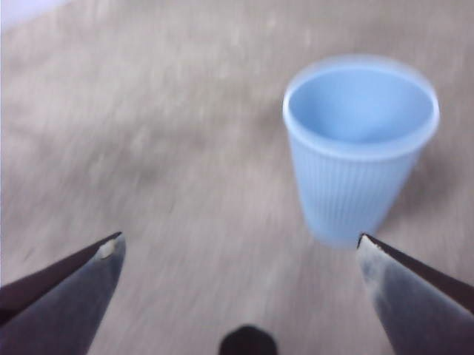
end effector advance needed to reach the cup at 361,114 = 11.4 cm.
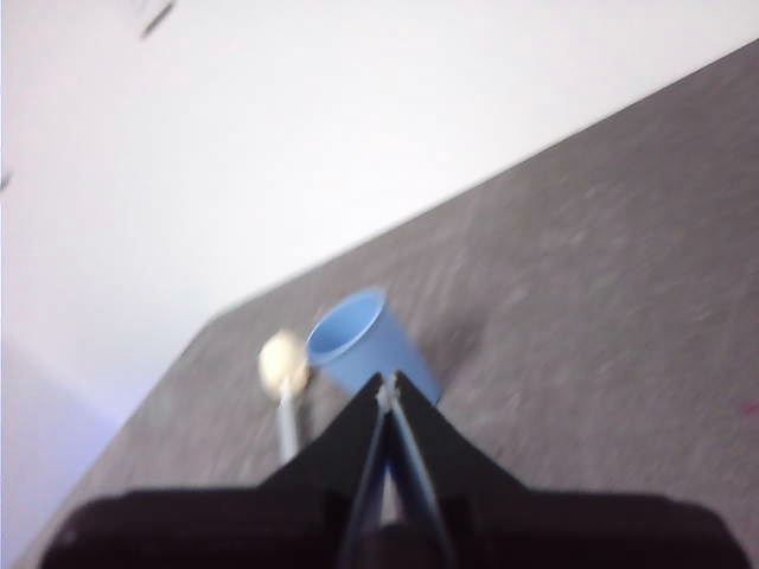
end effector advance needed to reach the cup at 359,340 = 25.5 cm.
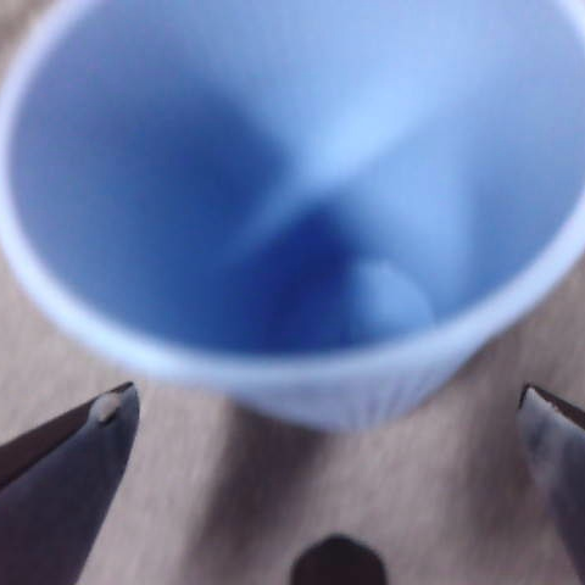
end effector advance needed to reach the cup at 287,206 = 2.8 cm.
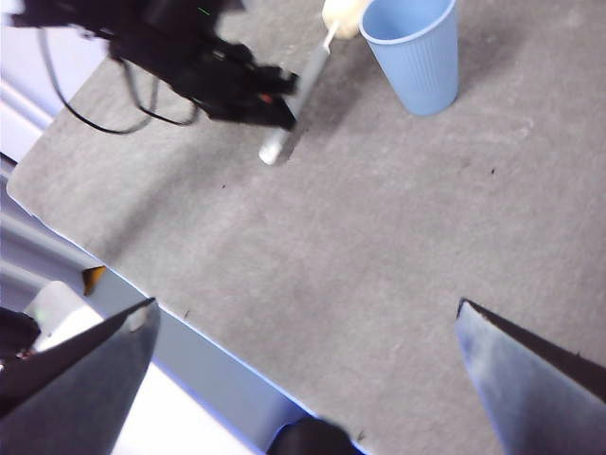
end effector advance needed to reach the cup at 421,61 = 27.9 cm.
